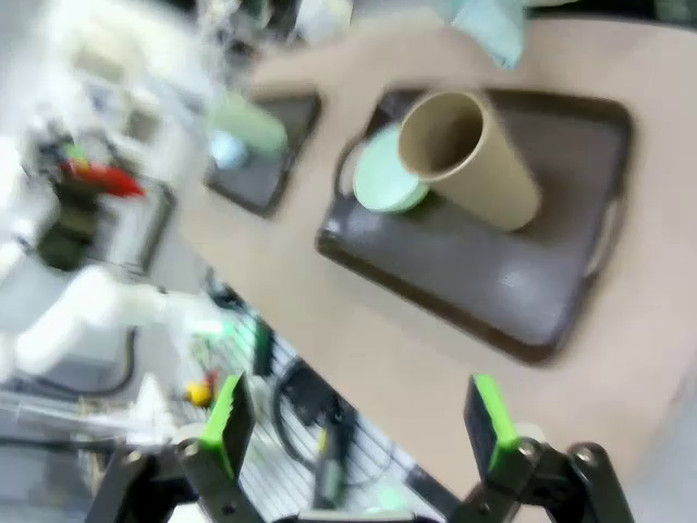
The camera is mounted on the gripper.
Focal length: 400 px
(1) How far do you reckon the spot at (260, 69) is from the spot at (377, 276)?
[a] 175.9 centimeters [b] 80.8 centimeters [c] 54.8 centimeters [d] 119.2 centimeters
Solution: [b] 80.8 centimeters
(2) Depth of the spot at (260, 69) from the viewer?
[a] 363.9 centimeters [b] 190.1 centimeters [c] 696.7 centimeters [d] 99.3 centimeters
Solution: [d] 99.3 centimeters
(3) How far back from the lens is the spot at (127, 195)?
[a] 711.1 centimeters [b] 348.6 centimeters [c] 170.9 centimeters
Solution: [b] 348.6 centimeters
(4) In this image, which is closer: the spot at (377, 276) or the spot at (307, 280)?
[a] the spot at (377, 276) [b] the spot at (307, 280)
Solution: [a] the spot at (377, 276)
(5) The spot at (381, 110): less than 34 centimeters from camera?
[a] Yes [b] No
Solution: [b] No
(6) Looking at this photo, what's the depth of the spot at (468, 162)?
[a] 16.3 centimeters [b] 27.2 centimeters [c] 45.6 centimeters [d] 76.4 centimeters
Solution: [b] 27.2 centimeters
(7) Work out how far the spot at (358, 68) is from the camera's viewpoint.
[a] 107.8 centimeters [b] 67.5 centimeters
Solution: [b] 67.5 centimeters
